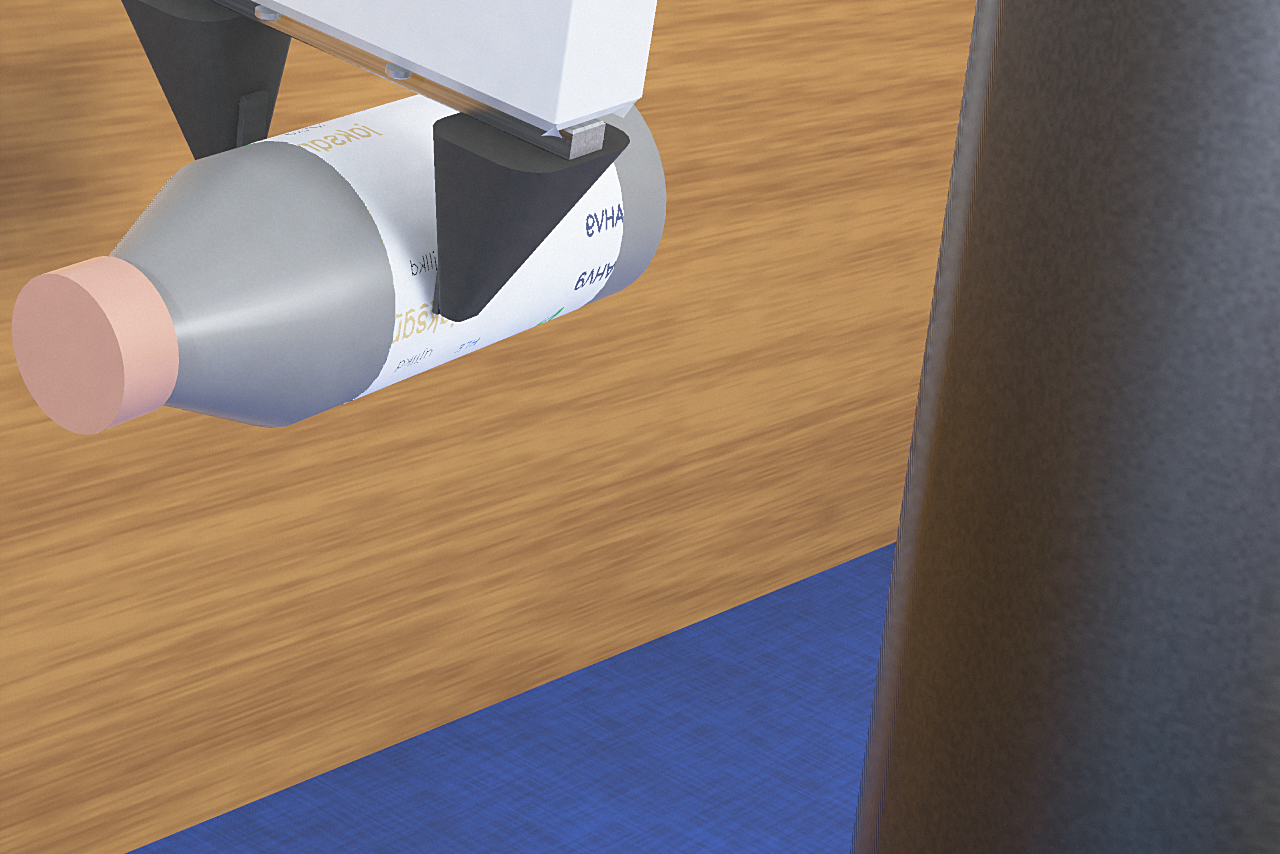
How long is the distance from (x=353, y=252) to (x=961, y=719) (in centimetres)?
30.1

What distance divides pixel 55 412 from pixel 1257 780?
1.083ft

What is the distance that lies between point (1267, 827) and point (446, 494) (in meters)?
0.659

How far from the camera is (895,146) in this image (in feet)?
3.287

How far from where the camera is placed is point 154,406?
19.33 inches

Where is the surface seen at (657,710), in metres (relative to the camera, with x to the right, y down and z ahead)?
(0.006, 0.098, 0.932)

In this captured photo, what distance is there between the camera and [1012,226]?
0.214m

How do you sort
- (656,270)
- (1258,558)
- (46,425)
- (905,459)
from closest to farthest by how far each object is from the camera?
(1258,558) < (46,425) < (656,270) < (905,459)

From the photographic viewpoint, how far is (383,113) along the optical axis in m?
0.539

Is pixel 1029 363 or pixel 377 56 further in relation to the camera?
pixel 377 56

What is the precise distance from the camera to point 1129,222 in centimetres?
20.2

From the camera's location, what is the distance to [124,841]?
784mm

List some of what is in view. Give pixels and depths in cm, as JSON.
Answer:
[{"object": "bottle", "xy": [307, 278], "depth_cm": 49.8}]

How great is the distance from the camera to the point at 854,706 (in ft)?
3.155

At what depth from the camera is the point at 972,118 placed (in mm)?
226

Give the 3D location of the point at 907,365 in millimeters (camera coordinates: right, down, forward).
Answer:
(106, -24, 1070)

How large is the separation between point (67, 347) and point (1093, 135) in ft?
1.024

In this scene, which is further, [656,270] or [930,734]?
[656,270]
